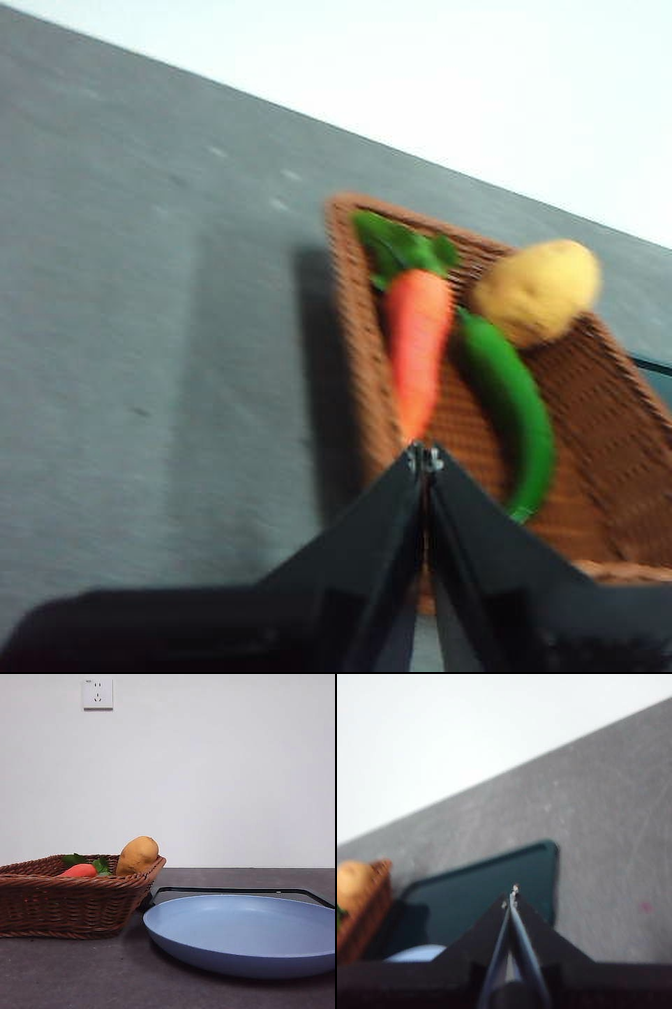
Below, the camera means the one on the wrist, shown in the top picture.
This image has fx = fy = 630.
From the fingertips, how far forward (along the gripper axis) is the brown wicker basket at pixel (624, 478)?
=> approximately 18.5 centimeters
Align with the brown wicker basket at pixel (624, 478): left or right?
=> right
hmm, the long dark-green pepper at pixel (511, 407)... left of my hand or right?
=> right
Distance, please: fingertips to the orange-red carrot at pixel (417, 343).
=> approximately 21.6 centimeters
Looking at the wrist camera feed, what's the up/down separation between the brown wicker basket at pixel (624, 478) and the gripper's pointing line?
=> down by 12.3 centimeters
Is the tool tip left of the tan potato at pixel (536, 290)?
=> yes
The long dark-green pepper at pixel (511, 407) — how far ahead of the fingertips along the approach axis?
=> approximately 19.9 centimeters
